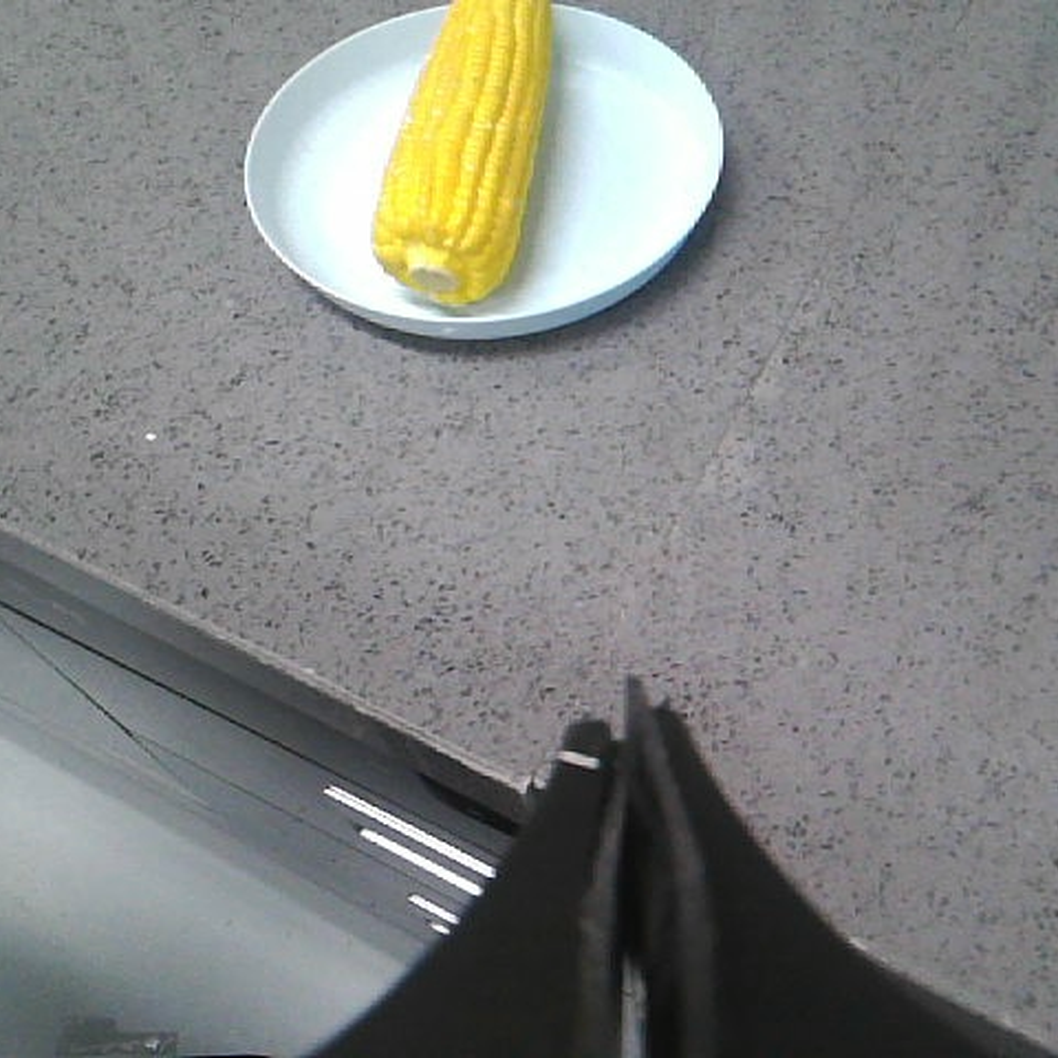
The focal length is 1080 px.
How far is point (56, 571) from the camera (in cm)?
36.1
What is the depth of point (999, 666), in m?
0.32
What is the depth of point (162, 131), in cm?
46.0
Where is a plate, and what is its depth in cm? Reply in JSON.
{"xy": [633, 142], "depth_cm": 44.5}
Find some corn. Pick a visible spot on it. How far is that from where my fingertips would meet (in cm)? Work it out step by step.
Where the fingertips would meet: at (638, 801), depth ≈ 11.7 cm
Corn: at (448, 221), depth ≈ 36.6 cm
Forward = object depth - fingertip depth = 36.6 - 11.7 = 24.9 cm
Right of the fingertips ≈ -5.8 cm
Down from the fingertips ≈ -12.7 cm
Total distance = √(forward² + right² + down²) = √(24.9² + (-5.8)² + (-12.7)²) = 28.5 cm
